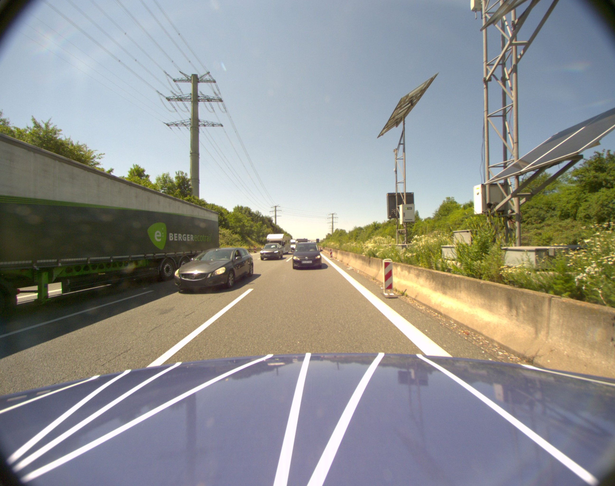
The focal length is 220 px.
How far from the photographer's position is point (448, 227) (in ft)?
129

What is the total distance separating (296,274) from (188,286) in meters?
5.79

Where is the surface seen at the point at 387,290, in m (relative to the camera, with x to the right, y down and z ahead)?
(2.15, 1.23, 5.87)

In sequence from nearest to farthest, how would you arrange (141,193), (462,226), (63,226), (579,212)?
1. (63,226)
2. (141,193)
3. (579,212)
4. (462,226)

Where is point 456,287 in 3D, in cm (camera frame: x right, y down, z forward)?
(277, 79, 404)

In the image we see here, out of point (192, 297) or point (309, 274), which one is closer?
point (192, 297)

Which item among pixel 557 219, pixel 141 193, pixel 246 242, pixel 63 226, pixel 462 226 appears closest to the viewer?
pixel 63 226

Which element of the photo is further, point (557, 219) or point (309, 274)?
point (557, 219)

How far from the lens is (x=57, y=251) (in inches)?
212

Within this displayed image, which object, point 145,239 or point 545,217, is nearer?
point 145,239

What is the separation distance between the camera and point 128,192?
7.63 m

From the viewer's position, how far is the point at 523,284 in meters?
3.05

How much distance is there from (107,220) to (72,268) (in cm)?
174

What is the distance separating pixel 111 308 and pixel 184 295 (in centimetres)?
180

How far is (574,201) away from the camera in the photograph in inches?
890

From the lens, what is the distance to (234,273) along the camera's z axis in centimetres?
808

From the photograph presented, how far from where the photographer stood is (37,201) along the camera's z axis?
5025mm

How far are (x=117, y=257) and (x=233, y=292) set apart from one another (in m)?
3.87

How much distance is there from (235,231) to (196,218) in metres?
45.0

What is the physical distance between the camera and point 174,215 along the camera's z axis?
10.3 m

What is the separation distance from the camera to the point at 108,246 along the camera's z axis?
22.3ft

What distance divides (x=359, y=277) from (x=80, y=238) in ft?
31.7

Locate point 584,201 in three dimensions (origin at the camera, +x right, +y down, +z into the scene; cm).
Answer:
(2790, -446, 2180)
